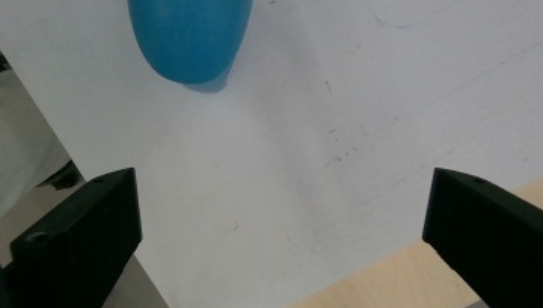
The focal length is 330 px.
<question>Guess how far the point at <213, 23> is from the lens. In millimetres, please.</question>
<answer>129 mm</answer>
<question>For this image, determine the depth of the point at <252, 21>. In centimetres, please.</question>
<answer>28.6 cm</answer>
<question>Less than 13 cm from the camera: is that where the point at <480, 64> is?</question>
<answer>No</answer>
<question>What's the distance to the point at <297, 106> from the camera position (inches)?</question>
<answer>11.9 in</answer>
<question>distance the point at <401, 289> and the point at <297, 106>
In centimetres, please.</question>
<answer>24.3 cm</answer>
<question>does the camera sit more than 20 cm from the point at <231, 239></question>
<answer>Yes</answer>
